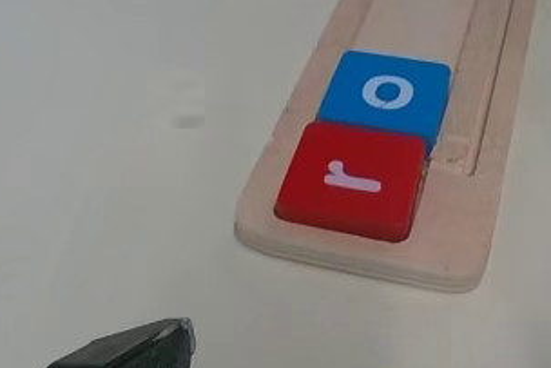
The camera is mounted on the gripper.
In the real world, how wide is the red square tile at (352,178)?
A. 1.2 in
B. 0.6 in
A. 1.2 in
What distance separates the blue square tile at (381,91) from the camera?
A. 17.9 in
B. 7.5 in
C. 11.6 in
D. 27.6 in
B. 7.5 in
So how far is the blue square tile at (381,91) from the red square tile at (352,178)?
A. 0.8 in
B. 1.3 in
B. 1.3 in
